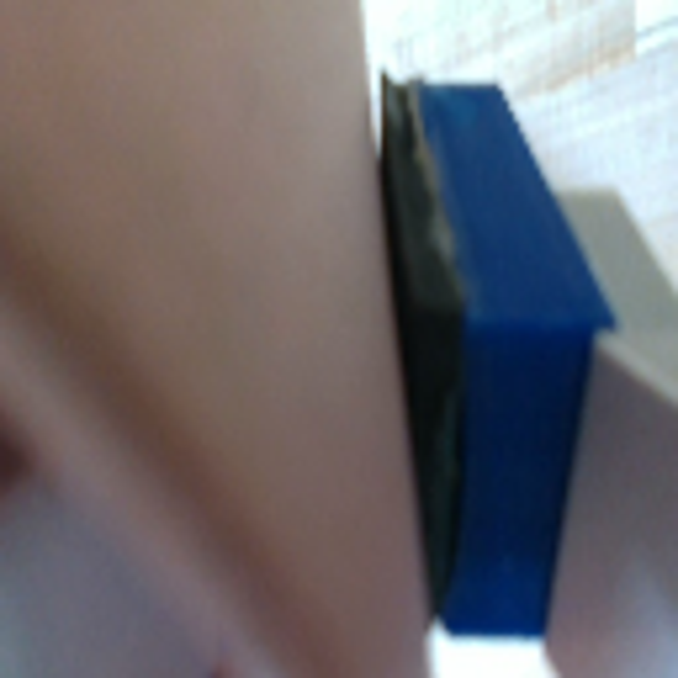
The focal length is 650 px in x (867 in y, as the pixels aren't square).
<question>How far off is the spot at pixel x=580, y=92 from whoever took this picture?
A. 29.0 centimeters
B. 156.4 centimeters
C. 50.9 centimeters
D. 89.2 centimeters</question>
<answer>A. 29.0 centimeters</answer>
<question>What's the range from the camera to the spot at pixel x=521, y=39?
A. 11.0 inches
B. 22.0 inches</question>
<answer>A. 11.0 inches</answer>
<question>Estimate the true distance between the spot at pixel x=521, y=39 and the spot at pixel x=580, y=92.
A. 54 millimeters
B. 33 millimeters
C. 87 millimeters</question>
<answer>B. 33 millimeters</answer>
